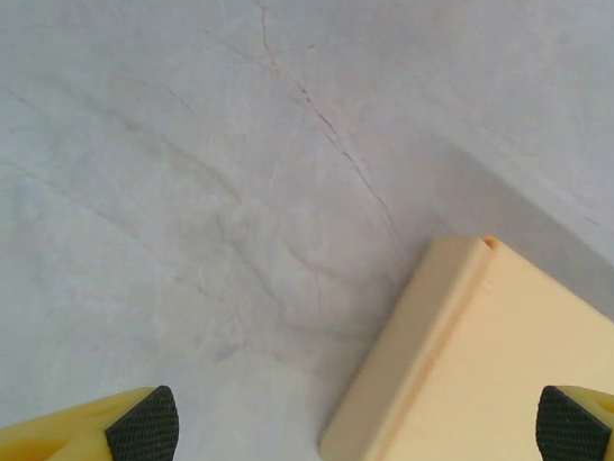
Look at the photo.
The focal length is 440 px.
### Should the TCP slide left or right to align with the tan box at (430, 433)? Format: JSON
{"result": "right"}

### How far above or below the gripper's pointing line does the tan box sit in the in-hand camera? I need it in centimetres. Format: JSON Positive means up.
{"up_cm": -5.3}

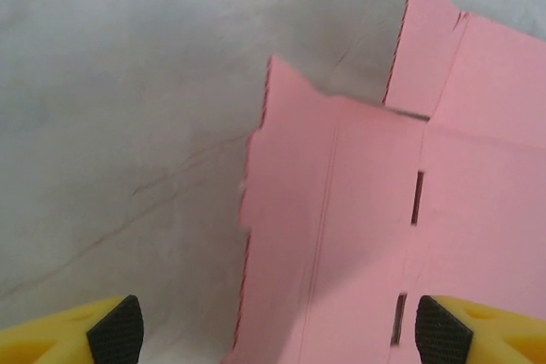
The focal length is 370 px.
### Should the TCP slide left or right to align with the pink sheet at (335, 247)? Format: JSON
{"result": "right"}

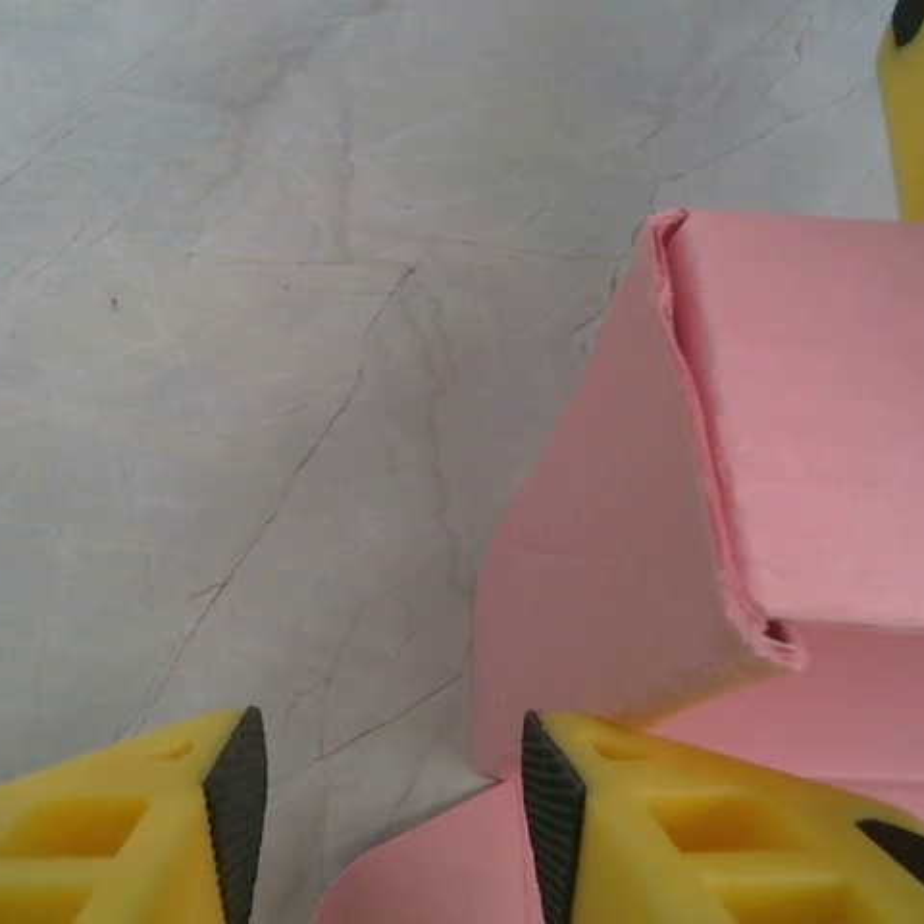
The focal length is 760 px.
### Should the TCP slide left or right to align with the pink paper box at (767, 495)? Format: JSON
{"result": "right"}

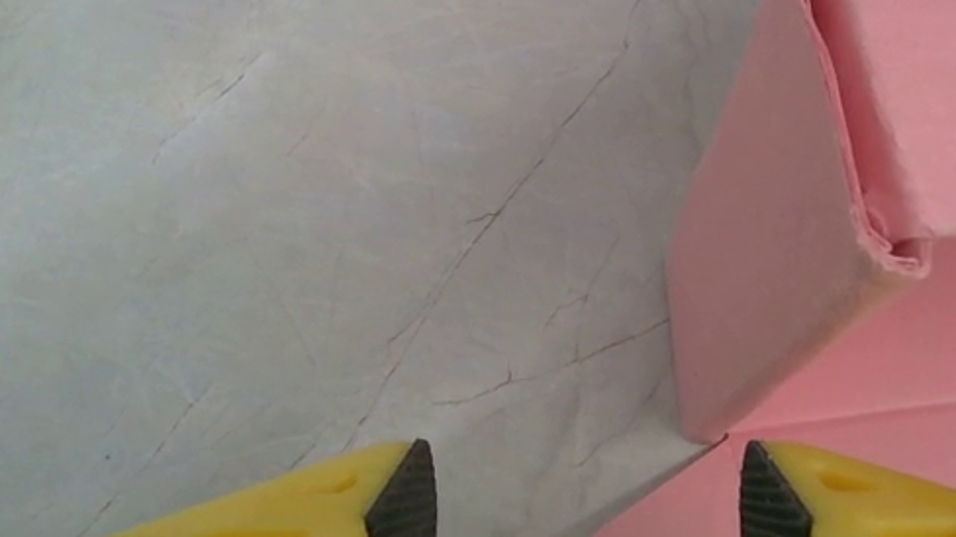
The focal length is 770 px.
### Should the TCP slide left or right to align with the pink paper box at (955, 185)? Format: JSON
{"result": "right"}

